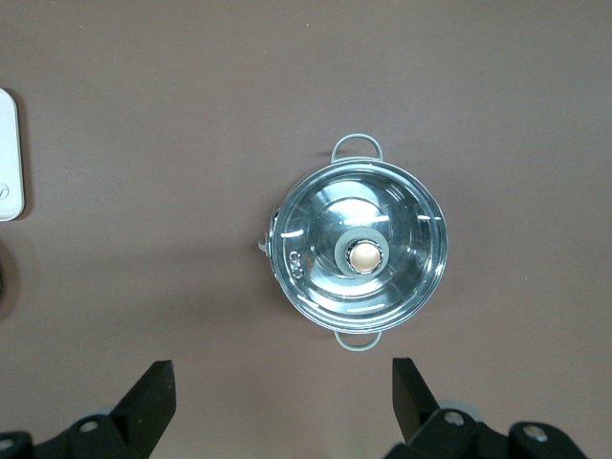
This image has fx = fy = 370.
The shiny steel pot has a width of 24 centimetres.
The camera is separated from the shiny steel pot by 46 centimetres.
